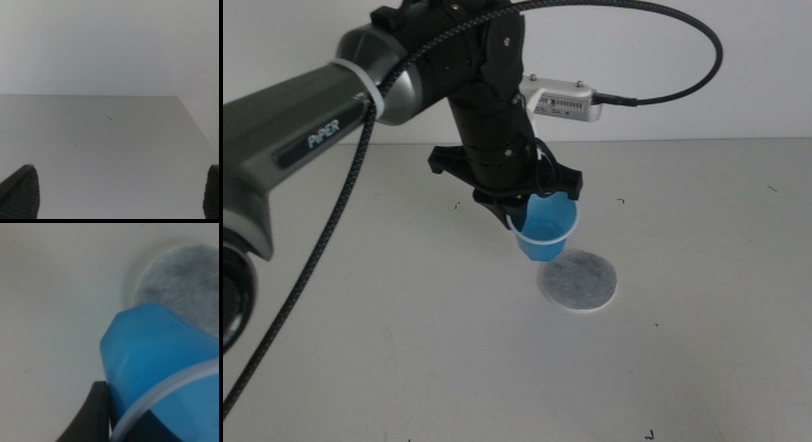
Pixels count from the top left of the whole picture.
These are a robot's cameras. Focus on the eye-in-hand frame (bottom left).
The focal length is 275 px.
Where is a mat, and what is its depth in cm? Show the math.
Location: (196, 284)
Opposite edges: (183, 317), (212, 247)
Size in the image = √((212 - 183)² + (317 - 247)²) = 76 px
Real size ≈ 6.3 cm
Depth = focal length · real size / size in the image = 275 · 6.3 / 76 = 22.8 cm
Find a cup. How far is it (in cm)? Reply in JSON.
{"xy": [166, 363], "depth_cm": 17.3}
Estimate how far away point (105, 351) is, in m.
0.213
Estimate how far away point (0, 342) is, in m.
0.217
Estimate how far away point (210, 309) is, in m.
0.235
